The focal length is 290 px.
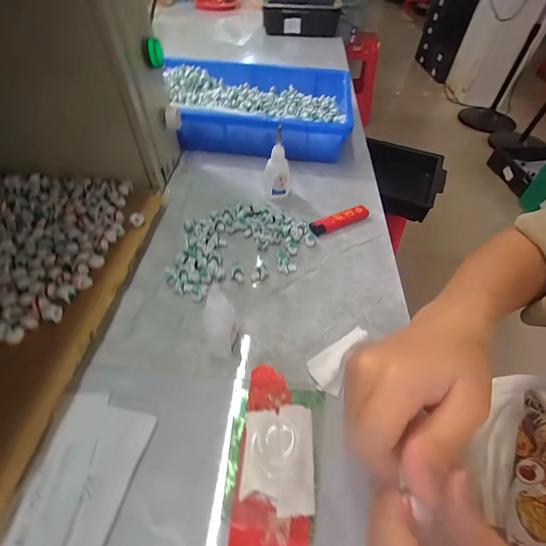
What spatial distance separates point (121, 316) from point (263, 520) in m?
0.196

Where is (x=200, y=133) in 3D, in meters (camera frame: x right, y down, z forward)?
(-0.107, -0.207, 0.433)

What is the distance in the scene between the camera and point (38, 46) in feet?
1.281

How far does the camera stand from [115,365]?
0.787ft

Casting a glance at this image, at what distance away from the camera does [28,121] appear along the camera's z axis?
449mm

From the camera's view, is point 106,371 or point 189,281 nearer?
point 106,371

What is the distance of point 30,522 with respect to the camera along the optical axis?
6.87 inches

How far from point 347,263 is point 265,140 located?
235 mm

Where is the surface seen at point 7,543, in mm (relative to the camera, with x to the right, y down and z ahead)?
(-153, 156, 168)

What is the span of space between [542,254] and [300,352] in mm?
240

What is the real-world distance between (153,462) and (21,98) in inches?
21.16

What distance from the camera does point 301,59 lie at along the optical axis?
1012 mm

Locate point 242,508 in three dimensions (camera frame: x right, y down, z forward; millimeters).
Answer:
(-19, 144, 178)

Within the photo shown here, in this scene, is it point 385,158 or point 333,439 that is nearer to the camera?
point 333,439

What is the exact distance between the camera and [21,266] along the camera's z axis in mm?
275

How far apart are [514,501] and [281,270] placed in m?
0.271

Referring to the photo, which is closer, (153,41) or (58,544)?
(58,544)

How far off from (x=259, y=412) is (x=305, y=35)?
1130mm

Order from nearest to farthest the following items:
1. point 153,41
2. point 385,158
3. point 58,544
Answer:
point 58,544, point 153,41, point 385,158

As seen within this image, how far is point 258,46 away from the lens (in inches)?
39.57

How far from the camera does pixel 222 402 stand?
226 millimetres

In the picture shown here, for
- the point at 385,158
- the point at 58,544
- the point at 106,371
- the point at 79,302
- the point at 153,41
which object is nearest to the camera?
the point at 58,544

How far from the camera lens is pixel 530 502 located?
0.223 m
